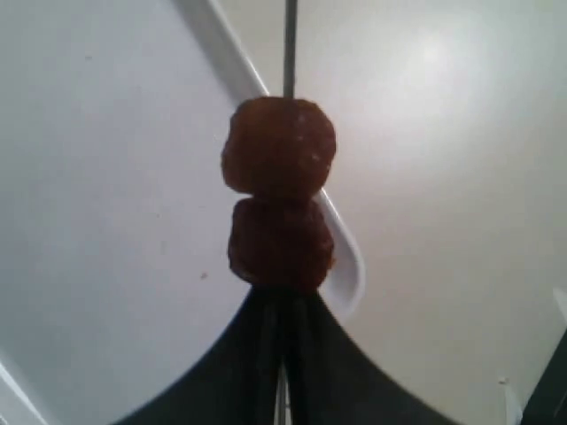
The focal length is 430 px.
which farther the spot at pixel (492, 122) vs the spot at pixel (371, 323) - The spot at pixel (492, 122).
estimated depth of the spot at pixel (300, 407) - 0.076 m.
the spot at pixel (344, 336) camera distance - 0.086 m.
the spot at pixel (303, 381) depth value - 0.073 m.
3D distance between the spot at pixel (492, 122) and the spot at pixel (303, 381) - 0.381 m.
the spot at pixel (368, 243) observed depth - 0.293 m.
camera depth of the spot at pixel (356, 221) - 0.290 m.
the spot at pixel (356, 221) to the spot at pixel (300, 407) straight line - 0.220 m.
